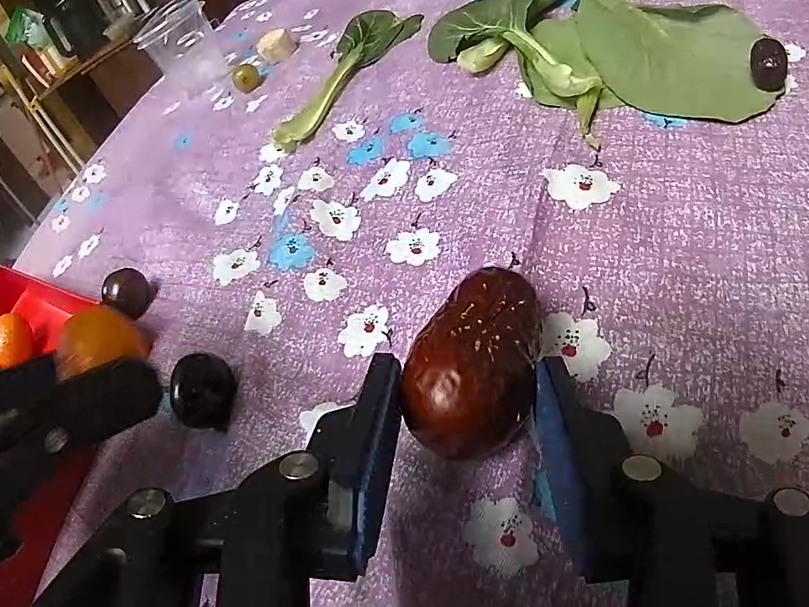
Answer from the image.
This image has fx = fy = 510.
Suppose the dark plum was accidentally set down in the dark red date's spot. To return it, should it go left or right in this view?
left
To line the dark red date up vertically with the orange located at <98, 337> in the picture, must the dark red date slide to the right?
no
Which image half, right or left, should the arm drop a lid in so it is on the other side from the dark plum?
right
